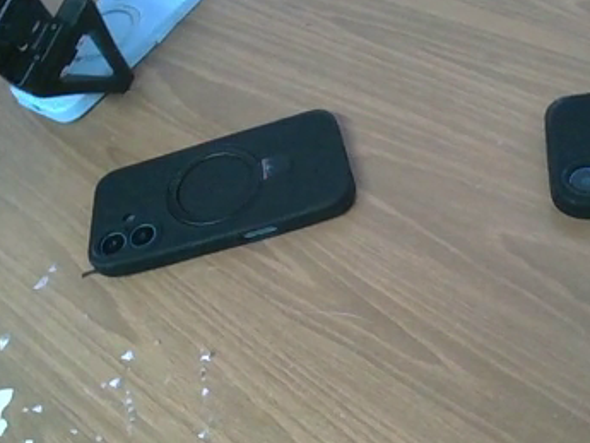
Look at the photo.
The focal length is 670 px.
### Tell me how far into the scene the spot at pixel [118, 375] sits, measured from the camera.
A: 15.6 cm
B: 33.8 cm
C: 73.4 cm
D: 159.6 cm
B: 33.8 cm

### Assess if the spot at pixel [0, 158] is at a larger distance from the camera than the spot at pixel [31, 24].
A: No
B: Yes
B: Yes

### How much distance separates the camera from the spot at pixel [394, 189]?
A: 17.0 cm
B: 35.7 cm
B: 35.7 cm

### Check: the spot at pixel [11, 23] nearer than 30 cm to camera?
A: No
B: Yes
A: No

### Please tell me the depth of the spot at pixel [466, 101] as seen from the camera.
A: 37.9 cm
B: 55.6 cm
A: 37.9 cm

### Next, the distance between the spot at pixel [31, 24] and the spot at pixel [0, 158].
A: 10.9 cm
B: 5.2 cm
A: 10.9 cm

### Tell me the distance from the viewpoint to the spot at pixel [431, 255].
A: 20.3 cm
B: 32.6 cm
B: 32.6 cm

### Estimate the true distance between the spot at pixel [431, 255] and the spot at pixel [394, 189].
A: 4.8 cm
B: 7.0 cm
A: 4.8 cm

